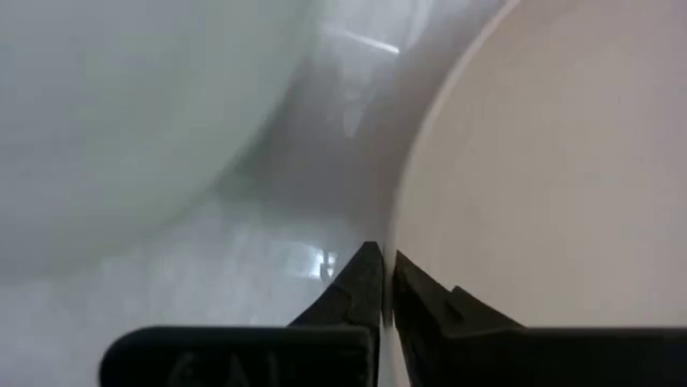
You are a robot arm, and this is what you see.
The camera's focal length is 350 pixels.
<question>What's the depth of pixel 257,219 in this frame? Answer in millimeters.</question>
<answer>The depth is 123 mm.</answer>
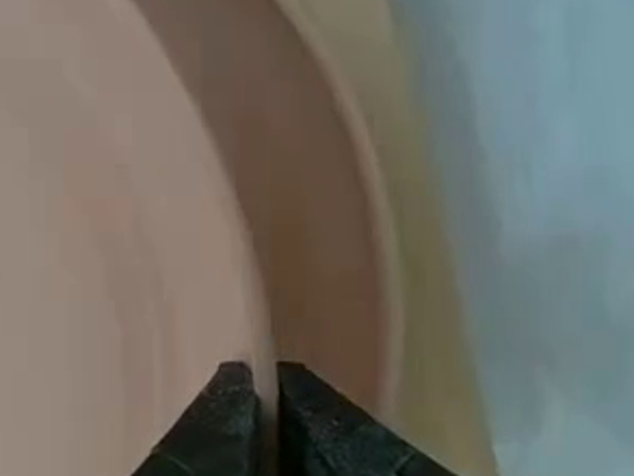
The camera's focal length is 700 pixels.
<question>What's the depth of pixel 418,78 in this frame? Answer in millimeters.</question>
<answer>The depth is 317 mm.</answer>
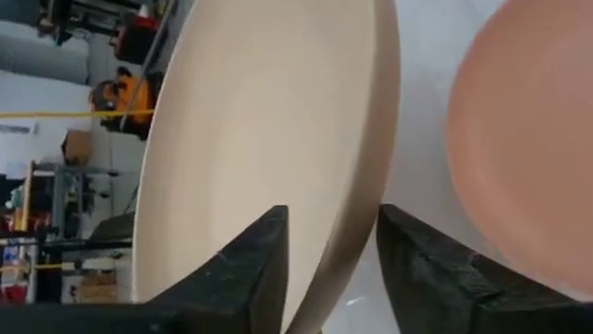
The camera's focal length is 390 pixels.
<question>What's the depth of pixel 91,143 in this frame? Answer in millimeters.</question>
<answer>The depth is 4413 mm.</answer>
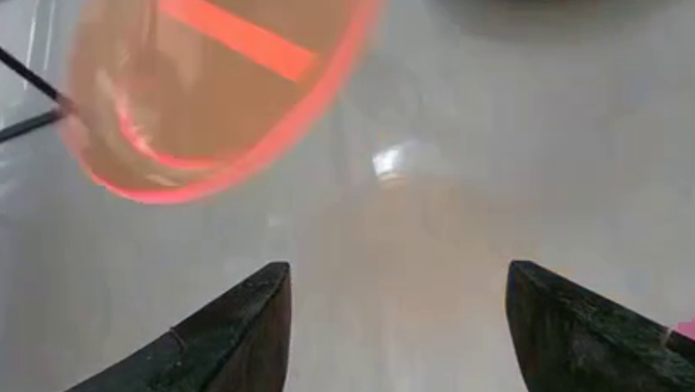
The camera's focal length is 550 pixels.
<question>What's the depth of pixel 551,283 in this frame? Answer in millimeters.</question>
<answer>The depth is 92 mm.</answer>
